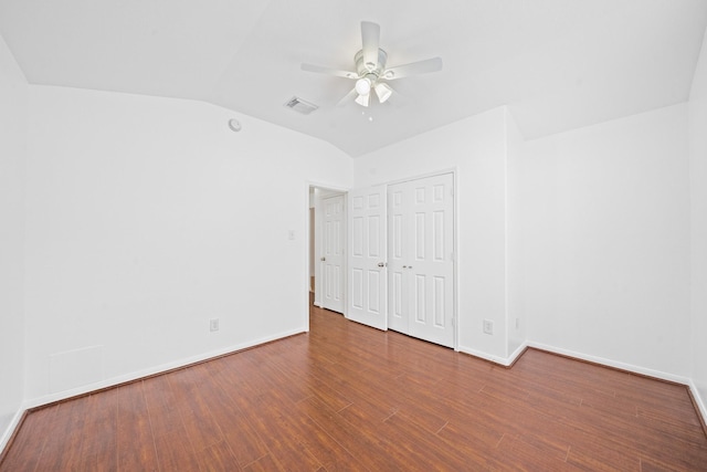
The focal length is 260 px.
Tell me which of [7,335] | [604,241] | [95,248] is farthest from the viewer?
[604,241]

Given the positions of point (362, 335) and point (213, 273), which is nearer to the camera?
point (213, 273)

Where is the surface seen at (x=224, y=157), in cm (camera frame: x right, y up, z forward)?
(-146, 89, 292)

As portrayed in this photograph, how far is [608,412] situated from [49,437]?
386 cm

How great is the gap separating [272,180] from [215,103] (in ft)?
3.28

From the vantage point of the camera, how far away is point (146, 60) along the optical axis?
2.02m

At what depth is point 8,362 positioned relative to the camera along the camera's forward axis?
168cm

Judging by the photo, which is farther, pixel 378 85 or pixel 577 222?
pixel 577 222

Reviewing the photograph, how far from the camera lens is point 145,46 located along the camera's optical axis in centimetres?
188

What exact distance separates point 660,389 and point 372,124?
377 centimetres

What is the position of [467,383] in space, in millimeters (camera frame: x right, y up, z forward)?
(1011, -1299, 2281)

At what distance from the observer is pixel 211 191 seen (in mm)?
2816

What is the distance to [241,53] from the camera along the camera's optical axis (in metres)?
2.11

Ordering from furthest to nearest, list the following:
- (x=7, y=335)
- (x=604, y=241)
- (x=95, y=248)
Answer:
(x=604, y=241) → (x=95, y=248) → (x=7, y=335)

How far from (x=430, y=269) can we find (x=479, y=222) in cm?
81

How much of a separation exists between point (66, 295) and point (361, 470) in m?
2.58

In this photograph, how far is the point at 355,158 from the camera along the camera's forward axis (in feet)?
13.9

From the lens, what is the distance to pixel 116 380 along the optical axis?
7.38 ft

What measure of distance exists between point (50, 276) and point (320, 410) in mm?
2353

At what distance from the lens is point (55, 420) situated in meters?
1.84

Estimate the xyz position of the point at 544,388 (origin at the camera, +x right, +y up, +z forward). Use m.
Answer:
(1.64, -1.31, 2.22)

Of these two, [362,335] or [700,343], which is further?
[362,335]

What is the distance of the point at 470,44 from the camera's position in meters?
1.96
